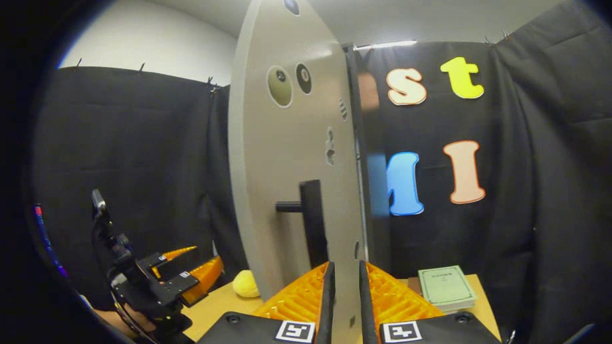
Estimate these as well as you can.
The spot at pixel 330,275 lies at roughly 11.4 cm from the camera.
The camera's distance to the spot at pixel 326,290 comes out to 9.7 cm.
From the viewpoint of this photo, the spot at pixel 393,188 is 85.4 cm away.
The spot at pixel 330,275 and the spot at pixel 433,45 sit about 126.8 cm from each other.
